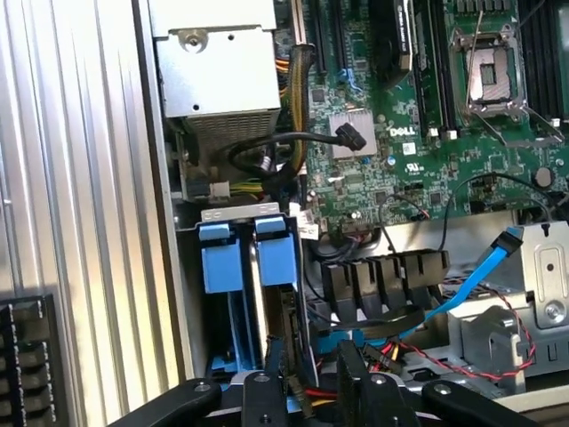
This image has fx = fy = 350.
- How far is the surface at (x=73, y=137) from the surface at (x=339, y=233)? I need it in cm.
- roughly 27.9 cm
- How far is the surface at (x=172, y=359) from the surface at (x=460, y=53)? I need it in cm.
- roughly 43.4 cm
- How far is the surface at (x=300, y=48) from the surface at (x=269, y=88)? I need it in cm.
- roughly 9.4 cm
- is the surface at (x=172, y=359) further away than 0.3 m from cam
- yes
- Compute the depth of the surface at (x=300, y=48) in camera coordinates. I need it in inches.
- roughly 10.4 in
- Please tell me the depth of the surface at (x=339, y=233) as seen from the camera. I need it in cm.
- roughly 34.7 cm
